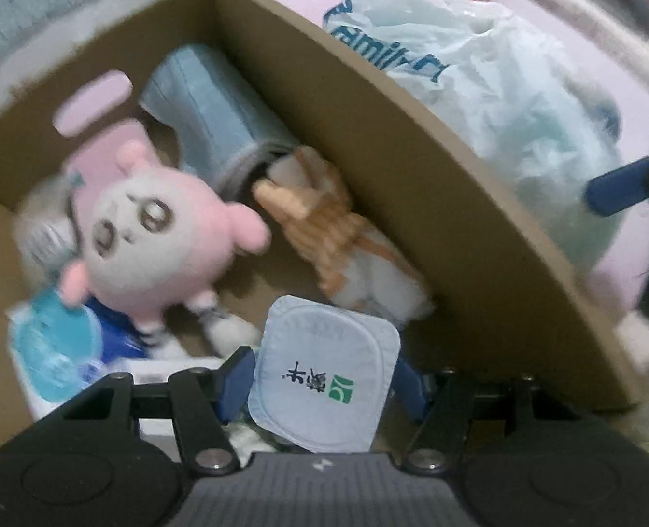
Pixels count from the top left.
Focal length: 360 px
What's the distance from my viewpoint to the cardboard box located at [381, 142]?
0.162 m
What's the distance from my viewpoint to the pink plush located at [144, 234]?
0.174 m
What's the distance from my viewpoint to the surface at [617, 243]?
0.228 m
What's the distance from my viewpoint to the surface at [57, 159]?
0.259 m
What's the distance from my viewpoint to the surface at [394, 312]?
0.193 m
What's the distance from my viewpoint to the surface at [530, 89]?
0.142 m
